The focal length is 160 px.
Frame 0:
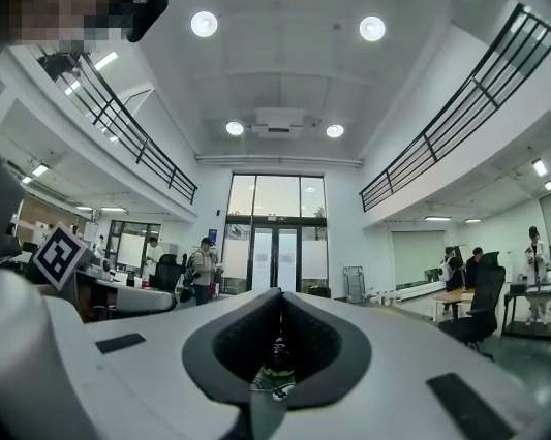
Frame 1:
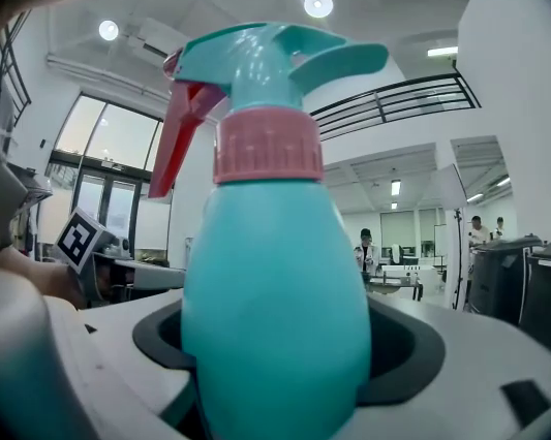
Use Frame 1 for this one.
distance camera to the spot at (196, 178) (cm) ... 404
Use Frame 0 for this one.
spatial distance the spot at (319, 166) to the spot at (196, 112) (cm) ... 448
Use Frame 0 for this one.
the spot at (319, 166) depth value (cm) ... 509
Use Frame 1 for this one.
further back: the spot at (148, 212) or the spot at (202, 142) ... spot at (202, 142)
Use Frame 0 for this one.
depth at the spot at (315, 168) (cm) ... 507
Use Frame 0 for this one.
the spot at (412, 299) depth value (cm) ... 383
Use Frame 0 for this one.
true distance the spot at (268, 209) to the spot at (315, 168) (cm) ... 214
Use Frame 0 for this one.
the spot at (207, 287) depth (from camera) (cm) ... 229
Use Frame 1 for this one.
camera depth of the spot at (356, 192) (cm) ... 386
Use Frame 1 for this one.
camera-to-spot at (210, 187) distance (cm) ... 432
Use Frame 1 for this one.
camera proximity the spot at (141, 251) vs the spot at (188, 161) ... spot at (141, 251)
